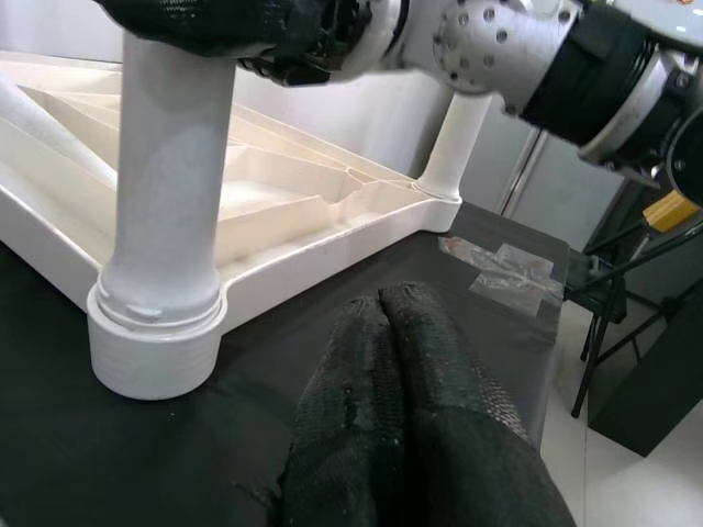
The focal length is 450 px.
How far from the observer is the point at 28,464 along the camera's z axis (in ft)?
0.55

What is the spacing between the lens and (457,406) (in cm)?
6.0

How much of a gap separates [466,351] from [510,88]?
203 mm

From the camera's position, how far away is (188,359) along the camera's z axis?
0.20 metres

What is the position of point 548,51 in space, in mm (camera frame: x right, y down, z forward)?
(93, -104, 216)

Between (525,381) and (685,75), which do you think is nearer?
(685,75)

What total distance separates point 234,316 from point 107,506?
4.45 inches

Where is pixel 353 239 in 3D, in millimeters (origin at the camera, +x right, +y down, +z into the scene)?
(-2, -21, 348)

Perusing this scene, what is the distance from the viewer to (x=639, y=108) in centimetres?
21.3

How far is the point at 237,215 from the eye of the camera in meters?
0.29

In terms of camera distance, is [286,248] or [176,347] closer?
[176,347]

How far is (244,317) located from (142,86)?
0.483 ft

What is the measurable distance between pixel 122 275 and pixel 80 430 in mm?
66

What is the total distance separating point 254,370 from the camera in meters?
0.24

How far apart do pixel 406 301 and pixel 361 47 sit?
0.511 ft

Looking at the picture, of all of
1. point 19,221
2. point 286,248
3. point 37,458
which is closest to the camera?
point 37,458

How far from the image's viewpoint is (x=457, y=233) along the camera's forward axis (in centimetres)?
53.7

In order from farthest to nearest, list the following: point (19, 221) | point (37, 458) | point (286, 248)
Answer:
point (286, 248), point (19, 221), point (37, 458)

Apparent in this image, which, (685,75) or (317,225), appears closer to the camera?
(685,75)

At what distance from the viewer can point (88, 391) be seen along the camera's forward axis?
203 millimetres

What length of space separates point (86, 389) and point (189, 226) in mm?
91

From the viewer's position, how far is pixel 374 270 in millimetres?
392

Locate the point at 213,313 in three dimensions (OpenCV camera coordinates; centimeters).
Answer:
(-6.7, 2.2, 21.3)
